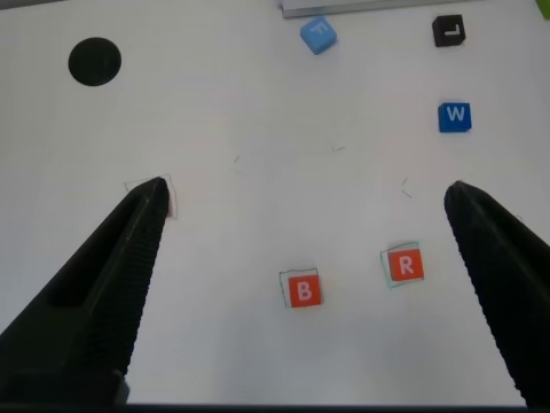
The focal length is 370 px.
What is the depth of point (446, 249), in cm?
39.6
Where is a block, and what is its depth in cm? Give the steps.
Position in the image: (319, 34)
Edge pixels: (309, 22), (328, 47)
Size in the image = √((328 − 309)² + (47 − 22)²) = 31 px
Physical size ≈ 3.4 cm
Depth = focal length × physical size / size in the image = 370 × 3.4 / 31 = 40.6 cm
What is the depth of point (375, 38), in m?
0.427
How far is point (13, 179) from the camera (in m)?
0.392
